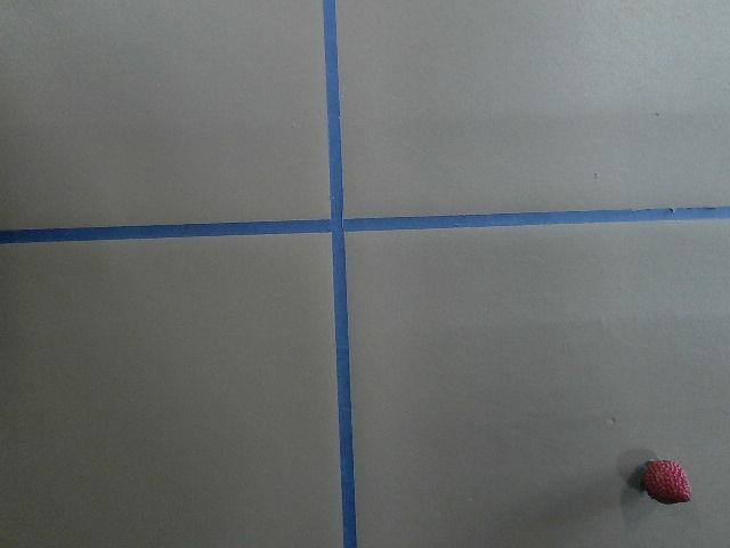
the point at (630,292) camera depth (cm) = 42
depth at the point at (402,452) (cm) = 40
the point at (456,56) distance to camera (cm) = 42
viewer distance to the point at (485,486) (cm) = 40
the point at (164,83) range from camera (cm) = 41
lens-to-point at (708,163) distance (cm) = 42
